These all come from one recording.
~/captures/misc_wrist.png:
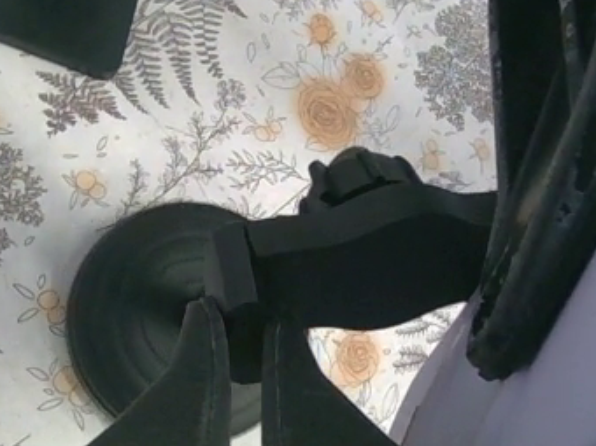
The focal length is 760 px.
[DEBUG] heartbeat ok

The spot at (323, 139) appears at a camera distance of 17.3 inches.
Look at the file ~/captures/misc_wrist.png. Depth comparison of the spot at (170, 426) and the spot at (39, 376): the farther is the spot at (39, 376).
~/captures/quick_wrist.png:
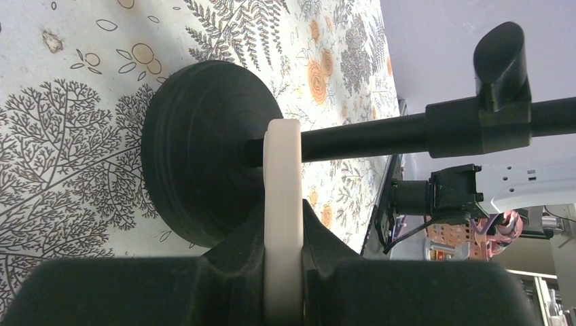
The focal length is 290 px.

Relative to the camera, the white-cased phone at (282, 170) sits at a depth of 3.8 inches.
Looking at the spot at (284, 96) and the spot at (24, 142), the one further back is the spot at (284, 96).
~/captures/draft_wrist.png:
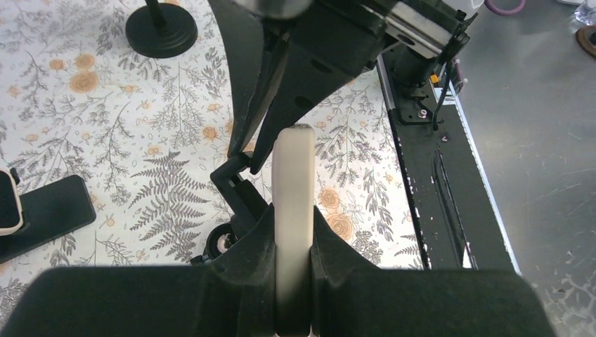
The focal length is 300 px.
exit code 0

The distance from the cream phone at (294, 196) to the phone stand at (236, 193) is 3.4 inches.
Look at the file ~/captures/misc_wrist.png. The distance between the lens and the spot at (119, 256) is 13.7 inches.
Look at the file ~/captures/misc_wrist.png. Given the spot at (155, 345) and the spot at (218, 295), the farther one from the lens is the spot at (155, 345).
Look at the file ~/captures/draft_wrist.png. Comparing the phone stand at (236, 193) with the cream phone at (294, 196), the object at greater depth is the phone stand.
